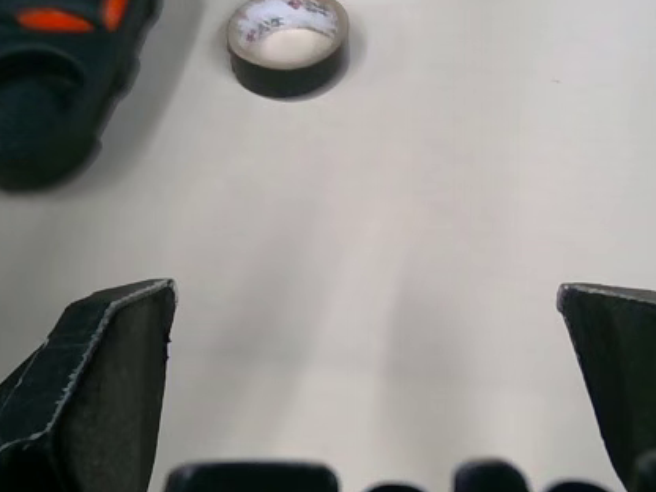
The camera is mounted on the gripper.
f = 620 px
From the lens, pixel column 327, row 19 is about 26.6 centimeters away.
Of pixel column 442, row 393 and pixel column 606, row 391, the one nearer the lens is pixel column 606, row 391.
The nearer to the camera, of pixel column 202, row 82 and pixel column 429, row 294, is pixel column 429, row 294.
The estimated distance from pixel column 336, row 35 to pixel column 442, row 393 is 15.0 centimeters.
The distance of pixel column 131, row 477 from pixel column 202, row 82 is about 21.0 centimeters.
